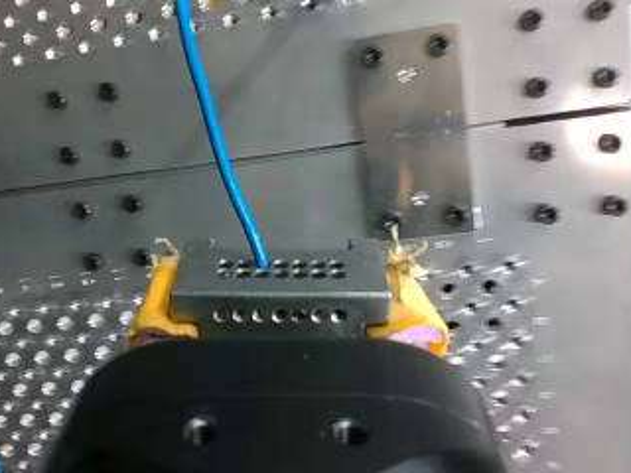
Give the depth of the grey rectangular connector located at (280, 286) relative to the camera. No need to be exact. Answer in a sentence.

The grey rectangular connector located at (280, 286) lies at roughly 12 cm from the camera.

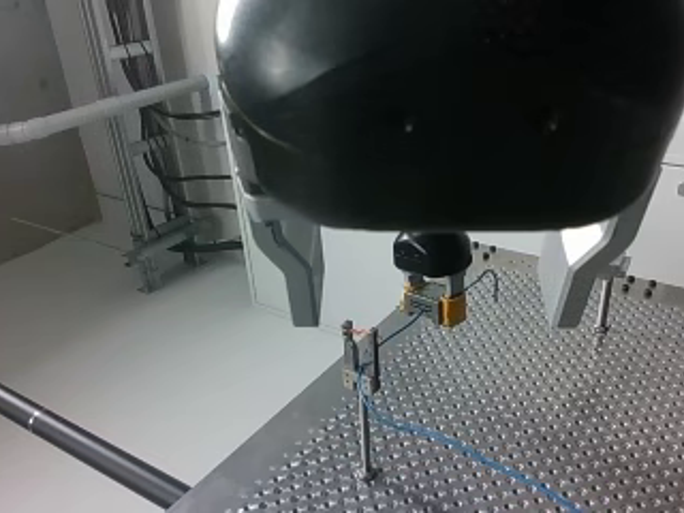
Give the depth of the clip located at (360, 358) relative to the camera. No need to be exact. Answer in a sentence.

The clip located at (360, 358) lies at roughly 56 cm from the camera.

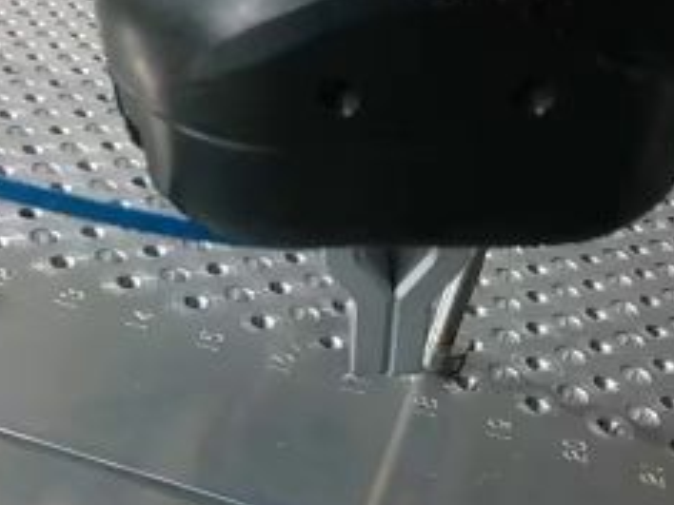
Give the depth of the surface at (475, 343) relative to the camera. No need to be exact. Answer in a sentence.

The surface at (475, 343) lies at roughly 26 cm from the camera.

